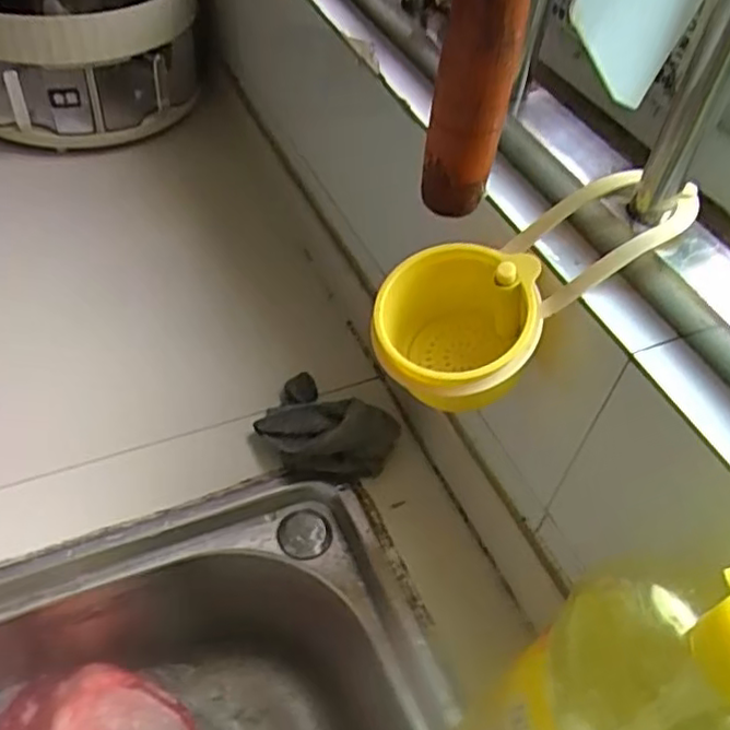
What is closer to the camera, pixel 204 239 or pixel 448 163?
pixel 448 163

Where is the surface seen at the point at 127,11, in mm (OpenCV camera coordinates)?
(-230, -342, 702)

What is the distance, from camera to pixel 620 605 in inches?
12.05

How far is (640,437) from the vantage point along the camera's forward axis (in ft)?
1.375

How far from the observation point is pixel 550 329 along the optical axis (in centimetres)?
42.2

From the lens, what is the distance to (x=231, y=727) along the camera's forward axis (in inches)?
22.08

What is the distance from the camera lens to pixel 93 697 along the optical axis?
493 millimetres

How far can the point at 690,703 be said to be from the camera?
0.290 meters

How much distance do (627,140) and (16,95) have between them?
22.84 inches

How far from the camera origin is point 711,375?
0.353 meters

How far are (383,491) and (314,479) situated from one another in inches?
2.04

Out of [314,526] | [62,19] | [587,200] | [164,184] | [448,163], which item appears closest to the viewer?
[448,163]

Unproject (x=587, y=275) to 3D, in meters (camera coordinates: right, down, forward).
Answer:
(0.112, -0.045, 0.366)

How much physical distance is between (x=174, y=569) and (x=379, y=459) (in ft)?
0.538

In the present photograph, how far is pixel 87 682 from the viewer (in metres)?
0.504

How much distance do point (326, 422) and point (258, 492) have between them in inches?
2.75

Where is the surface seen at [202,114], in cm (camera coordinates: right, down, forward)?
(-18.2, -28.1, 81.3)

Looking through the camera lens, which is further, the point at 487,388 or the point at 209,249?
the point at 209,249

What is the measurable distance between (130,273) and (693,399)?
71.8 centimetres

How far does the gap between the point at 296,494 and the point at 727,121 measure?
36.0 centimetres

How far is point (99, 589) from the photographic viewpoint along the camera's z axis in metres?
0.487

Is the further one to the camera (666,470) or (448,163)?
(666,470)

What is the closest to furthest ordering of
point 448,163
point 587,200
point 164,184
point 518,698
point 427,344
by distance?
point 448,163, point 518,698, point 587,200, point 427,344, point 164,184
